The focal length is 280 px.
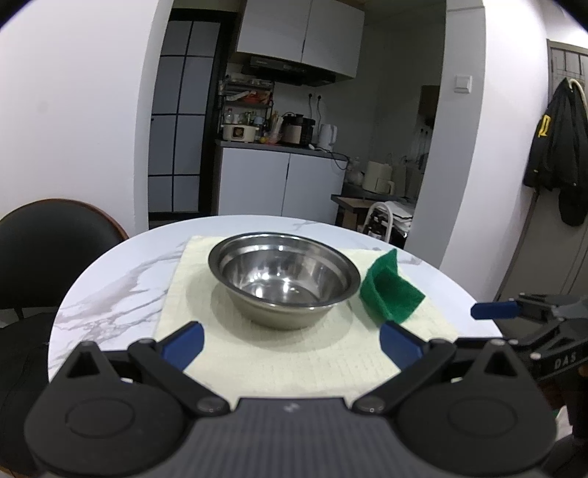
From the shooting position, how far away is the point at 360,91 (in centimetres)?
232.0

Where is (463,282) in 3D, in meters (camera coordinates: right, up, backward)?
(0.956, -0.127, -1.285)

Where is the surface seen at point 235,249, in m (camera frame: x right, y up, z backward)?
(-0.062, 0.011, -0.294)

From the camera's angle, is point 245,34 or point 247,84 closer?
point 245,34

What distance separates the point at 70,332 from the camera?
0.183m

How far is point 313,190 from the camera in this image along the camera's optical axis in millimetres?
2112

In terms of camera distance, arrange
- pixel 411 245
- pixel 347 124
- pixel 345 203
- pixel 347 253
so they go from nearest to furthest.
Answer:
pixel 347 253, pixel 411 245, pixel 345 203, pixel 347 124

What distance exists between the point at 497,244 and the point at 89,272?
176.3 centimetres

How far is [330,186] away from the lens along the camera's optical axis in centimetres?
215.2

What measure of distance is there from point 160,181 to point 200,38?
4.392 feet

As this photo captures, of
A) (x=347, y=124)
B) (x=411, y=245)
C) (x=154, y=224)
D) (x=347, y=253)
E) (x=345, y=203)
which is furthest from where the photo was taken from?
(x=347, y=124)

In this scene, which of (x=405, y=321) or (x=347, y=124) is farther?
(x=347, y=124)

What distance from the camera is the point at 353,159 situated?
8.592ft

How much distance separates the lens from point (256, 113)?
203.9 cm

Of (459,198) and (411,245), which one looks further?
(411,245)

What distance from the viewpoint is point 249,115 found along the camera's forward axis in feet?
6.524

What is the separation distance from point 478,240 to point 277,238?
4.234ft

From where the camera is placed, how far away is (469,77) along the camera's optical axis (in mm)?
781

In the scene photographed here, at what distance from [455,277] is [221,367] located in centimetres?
137.4

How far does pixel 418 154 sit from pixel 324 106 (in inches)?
39.61

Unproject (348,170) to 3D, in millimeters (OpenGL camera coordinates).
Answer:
(536, 828, -2396)

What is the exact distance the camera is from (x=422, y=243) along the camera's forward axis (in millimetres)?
1228

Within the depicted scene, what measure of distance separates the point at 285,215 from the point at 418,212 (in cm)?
112.9
